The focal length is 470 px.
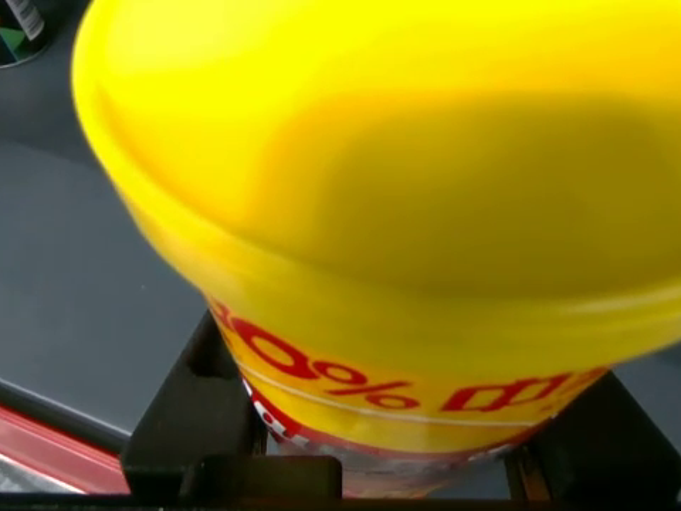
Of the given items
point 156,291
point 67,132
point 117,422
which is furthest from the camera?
point 67,132

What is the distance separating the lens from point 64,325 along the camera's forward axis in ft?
0.798

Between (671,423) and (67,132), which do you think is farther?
(67,132)

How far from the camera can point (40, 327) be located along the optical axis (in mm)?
242

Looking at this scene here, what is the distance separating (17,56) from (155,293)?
0.237 meters

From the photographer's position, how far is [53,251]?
26.8cm

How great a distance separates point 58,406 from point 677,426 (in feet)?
0.994

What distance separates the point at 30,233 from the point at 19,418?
0.351ft

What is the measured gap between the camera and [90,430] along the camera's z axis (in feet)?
0.720

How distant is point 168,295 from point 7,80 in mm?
233

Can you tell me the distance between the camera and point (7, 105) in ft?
1.087

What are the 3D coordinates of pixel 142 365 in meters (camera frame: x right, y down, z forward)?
(-0.099, 0.055, 0.234)

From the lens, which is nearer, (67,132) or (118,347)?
(118,347)

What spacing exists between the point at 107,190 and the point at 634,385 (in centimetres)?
32.3

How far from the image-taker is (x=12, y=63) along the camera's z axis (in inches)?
13.78

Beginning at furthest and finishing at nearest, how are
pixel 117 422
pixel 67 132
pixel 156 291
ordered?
1. pixel 67 132
2. pixel 156 291
3. pixel 117 422

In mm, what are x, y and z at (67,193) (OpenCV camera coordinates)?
(-169, -38, 291)

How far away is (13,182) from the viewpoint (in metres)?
0.294

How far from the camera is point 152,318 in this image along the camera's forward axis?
0.249 metres

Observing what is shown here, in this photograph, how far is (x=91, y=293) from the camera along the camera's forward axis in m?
0.254

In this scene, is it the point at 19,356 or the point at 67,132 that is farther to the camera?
the point at 67,132

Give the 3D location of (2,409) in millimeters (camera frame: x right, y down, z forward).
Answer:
(-164, 75, 227)

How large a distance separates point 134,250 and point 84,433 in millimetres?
100
